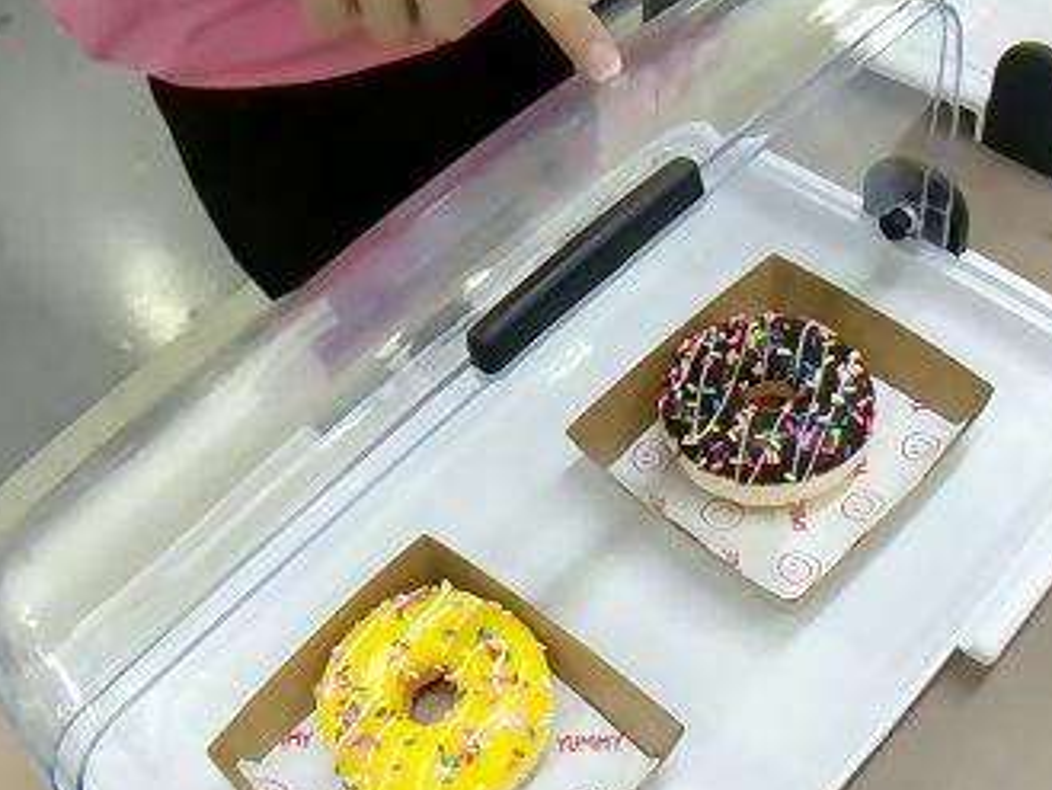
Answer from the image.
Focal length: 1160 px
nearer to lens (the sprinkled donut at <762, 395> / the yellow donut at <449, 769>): the yellow donut
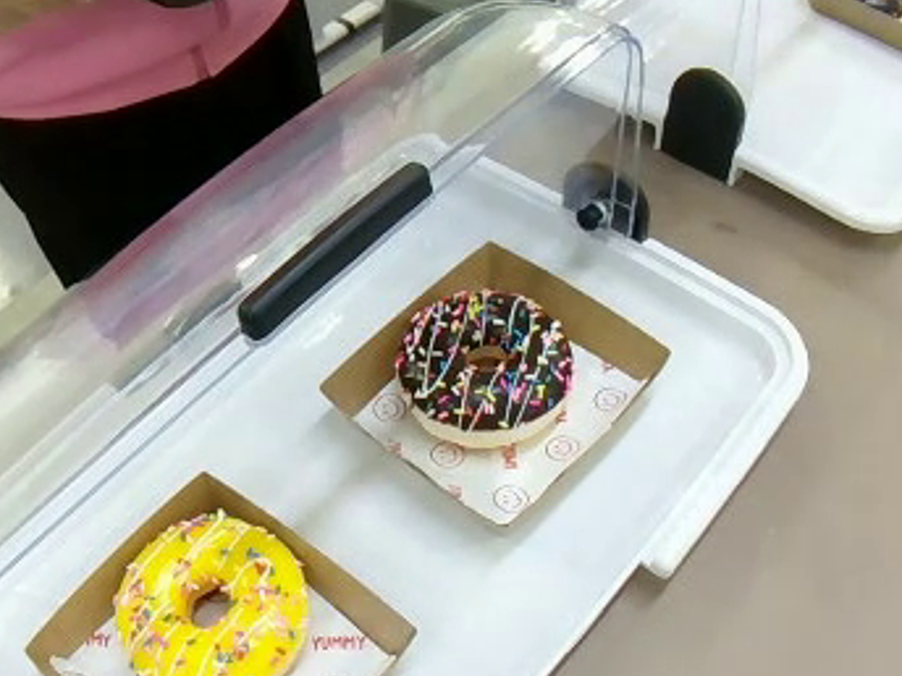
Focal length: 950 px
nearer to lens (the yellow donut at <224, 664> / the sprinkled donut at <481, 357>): the yellow donut
